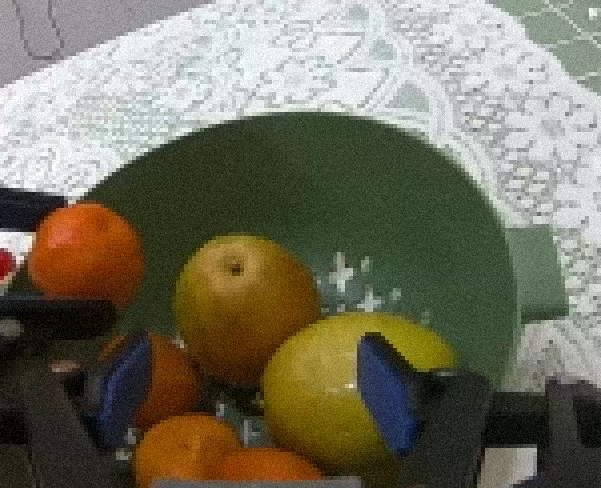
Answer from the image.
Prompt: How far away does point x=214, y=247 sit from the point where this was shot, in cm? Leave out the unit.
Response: 21.4

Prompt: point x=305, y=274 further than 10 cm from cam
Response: yes

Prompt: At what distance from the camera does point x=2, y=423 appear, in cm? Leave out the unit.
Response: 8.2

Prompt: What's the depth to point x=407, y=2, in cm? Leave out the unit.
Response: 44.2

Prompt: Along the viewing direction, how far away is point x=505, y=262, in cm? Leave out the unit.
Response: 16.2

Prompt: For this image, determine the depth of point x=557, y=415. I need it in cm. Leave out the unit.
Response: 7.5

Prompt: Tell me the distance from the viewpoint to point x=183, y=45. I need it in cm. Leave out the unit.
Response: 49.5

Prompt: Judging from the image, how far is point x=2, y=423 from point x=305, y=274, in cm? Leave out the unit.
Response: 14.8

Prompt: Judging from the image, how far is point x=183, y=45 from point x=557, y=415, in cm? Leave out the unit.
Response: 49.4

